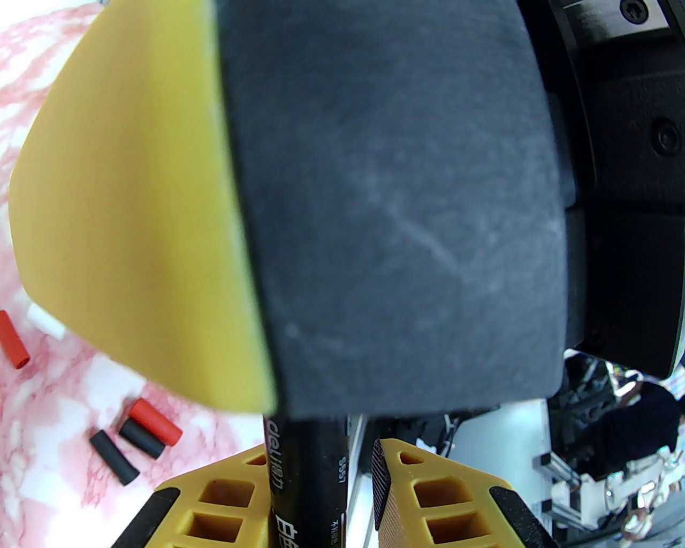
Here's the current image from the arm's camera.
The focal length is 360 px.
Give me the direct distance from the surface at (x=71, y=387) to the surface at (x=355, y=534). Tell me briefly.
Roughly 26.4 centimetres in a straight line.

Order the surface at (x=355, y=534) and the surface at (x=203, y=488) by distance to the camera: which is closest? Tell me briefly.
The surface at (x=203, y=488) is closest.

Of the two, the surface at (x=71, y=387) and the surface at (x=596, y=380), which one is farther back? Tell me briefly.
The more distant is the surface at (x=596, y=380).

which one is more distant the surface at (x=521, y=523) or the surface at (x=164, y=467)
Tell me briefly.
The surface at (x=164, y=467) is the more distant one.

Estimate how far from the lens the surface at (x=302, y=527) is. Tell me briefly.
I'd estimate 5.5 centimetres.

If you measured straight from the surface at (x=203, y=488) to the surface at (x=164, y=467) with a ruler, what would you get? Tell me briefly.
Around 17.9 centimetres.

